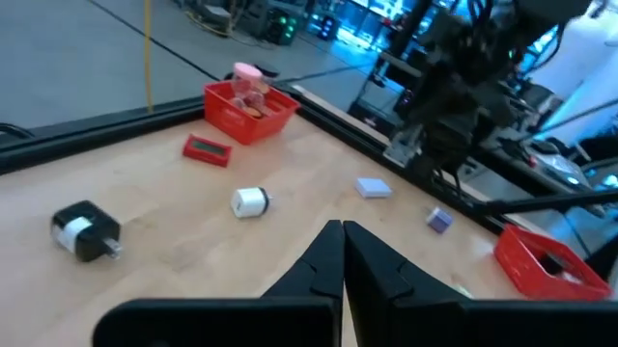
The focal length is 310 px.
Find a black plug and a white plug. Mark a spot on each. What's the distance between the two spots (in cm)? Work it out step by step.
Black plug: pixel (84, 227), depth ≈ 24.3 cm
White plug: pixel (249, 202), depth ≈ 35.8 cm
Offset in the image plane ≈ 10.8 cm
Depth offset = 35.8 - 24.3 = 11.5 cm
Straight-line distance = sqrt(offset in the image plane^2 + depth offset^2) = sqrt(10.8^2 + 11.5^2) = 15.8 cm
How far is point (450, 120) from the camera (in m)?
0.590
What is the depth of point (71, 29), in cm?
240.4
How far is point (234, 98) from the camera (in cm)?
54.5
